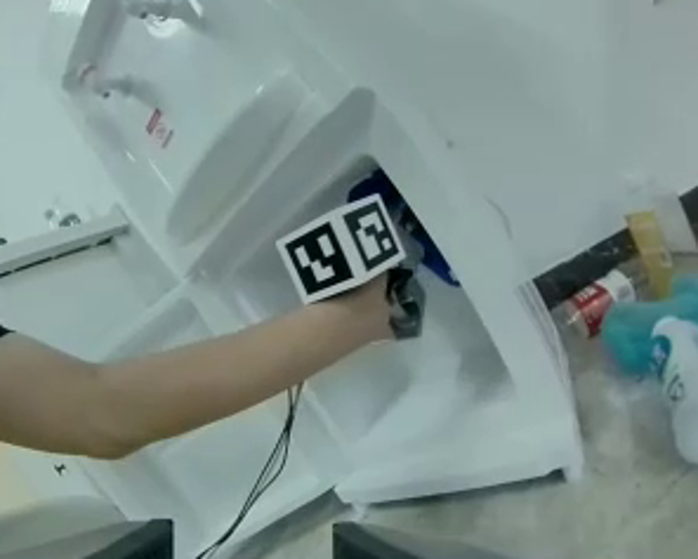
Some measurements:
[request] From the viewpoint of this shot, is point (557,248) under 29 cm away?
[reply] no
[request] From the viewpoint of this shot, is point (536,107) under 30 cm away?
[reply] no
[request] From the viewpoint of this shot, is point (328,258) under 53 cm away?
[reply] yes
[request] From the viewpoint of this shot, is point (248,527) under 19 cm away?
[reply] no
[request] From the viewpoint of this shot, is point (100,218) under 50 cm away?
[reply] no
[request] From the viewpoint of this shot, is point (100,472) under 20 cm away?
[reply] no
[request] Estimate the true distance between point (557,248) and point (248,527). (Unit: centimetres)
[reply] 62.2
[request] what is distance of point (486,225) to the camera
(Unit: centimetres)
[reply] 31.9
